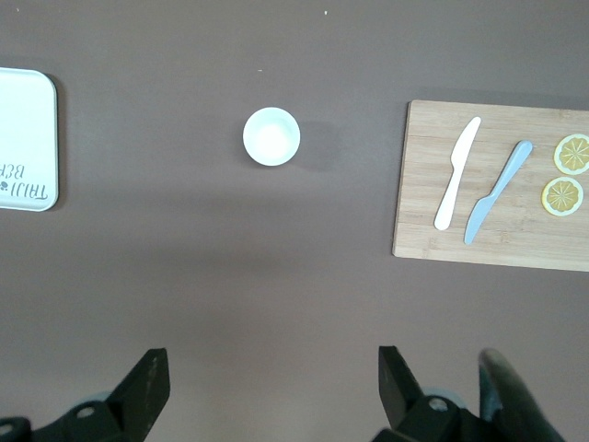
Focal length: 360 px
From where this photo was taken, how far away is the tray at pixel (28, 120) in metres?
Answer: 0.565 meters
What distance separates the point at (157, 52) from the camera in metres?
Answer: 0.544 meters
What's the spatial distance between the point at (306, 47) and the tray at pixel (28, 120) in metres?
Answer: 0.455 meters
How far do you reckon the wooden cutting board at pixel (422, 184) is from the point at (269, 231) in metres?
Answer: 0.250 meters
